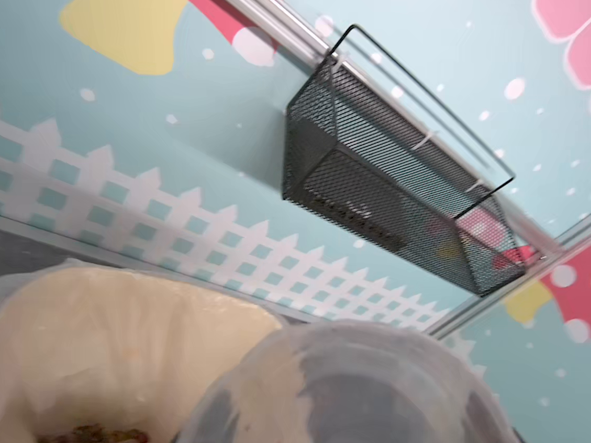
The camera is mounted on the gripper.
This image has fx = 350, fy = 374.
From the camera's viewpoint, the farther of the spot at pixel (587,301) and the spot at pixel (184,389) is the spot at pixel (587,301).
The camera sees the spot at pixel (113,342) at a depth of 314 mm.
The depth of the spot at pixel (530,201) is 632 mm.
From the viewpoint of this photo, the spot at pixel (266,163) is 534 mm away.
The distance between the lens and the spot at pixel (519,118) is 516 mm.
